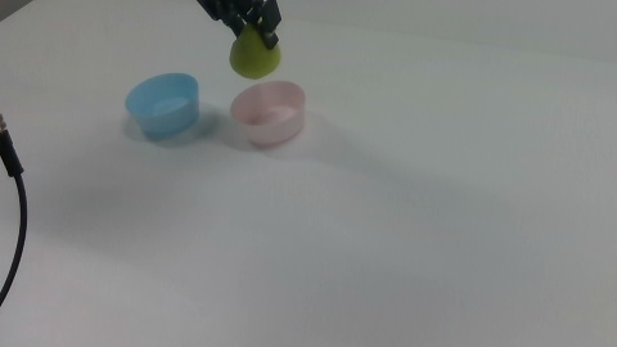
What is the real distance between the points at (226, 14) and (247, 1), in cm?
7.0
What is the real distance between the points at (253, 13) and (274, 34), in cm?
4.8
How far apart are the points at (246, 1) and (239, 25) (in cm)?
10.1
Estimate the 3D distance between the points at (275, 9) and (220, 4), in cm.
8.0
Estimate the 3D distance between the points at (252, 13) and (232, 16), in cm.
6.0
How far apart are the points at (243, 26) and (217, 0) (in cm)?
9.1
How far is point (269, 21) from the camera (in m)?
1.087
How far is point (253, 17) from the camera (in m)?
1.104
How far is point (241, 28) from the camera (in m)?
1.175
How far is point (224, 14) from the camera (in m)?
1.126
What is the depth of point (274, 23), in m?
1.104
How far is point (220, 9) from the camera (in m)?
1.118
